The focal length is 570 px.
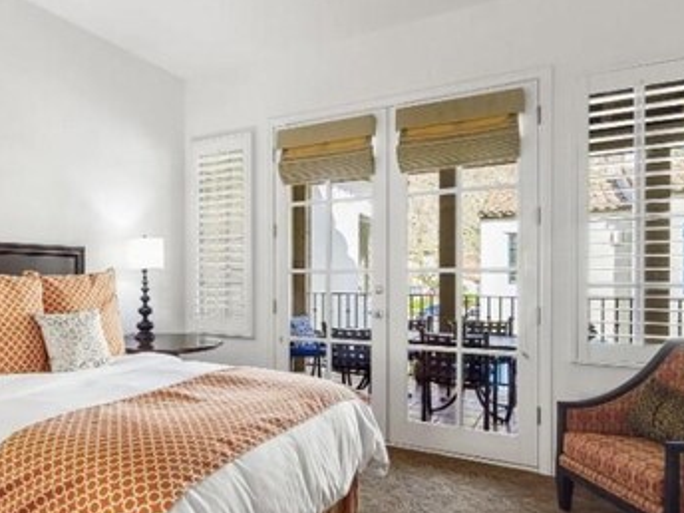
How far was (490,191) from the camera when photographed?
377 cm

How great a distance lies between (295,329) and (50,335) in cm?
208

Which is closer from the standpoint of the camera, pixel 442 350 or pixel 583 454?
pixel 583 454

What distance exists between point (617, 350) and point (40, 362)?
9.79 feet

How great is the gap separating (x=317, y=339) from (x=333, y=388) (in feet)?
5.70

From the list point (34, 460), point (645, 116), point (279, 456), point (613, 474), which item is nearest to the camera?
point (34, 460)

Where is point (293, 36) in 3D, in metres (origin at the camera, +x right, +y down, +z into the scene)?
(-0.36, -1.51, 4.03)

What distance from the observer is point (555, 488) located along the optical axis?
334 cm

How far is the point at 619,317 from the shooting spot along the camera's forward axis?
3.40 m

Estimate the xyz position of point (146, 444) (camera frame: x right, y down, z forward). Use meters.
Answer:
(-0.53, 0.51, 1.48)

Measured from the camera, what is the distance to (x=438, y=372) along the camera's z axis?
12.7 feet

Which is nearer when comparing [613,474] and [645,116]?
[613,474]

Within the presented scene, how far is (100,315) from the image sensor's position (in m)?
2.82

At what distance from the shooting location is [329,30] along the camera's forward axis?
3976 mm

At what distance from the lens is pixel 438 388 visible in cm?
393

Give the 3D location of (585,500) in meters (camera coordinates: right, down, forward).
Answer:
(1.22, 1.27, 3.21)

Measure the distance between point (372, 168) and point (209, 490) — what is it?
293cm

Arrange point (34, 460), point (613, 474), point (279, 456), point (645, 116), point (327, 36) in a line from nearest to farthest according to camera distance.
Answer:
point (34, 460), point (279, 456), point (613, 474), point (645, 116), point (327, 36)

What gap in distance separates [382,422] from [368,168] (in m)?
1.72

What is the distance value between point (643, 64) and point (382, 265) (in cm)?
176

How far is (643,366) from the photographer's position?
10.8ft

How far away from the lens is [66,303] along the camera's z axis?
2.71 m

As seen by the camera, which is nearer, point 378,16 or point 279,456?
point 279,456
